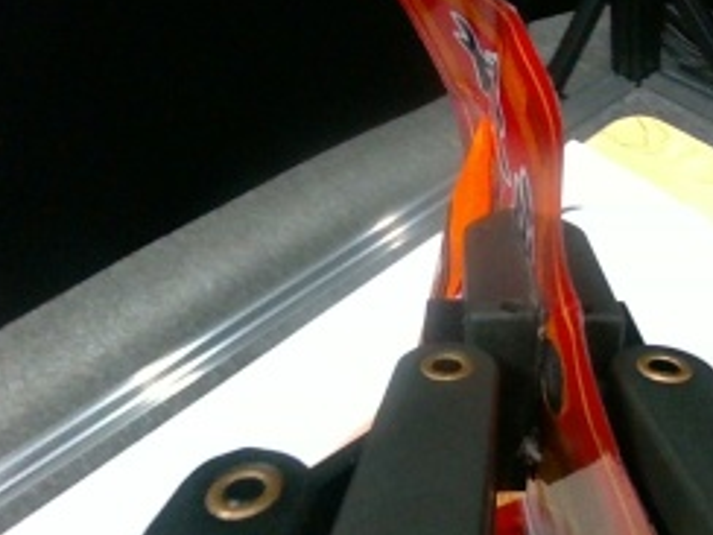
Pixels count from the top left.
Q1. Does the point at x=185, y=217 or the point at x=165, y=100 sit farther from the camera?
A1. the point at x=185, y=217

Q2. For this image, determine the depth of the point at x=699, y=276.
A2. approx. 306mm

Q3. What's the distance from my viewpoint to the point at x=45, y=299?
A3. approx. 1190mm

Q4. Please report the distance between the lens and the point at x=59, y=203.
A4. approx. 1085mm

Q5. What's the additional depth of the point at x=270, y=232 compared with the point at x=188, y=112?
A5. approx. 256mm

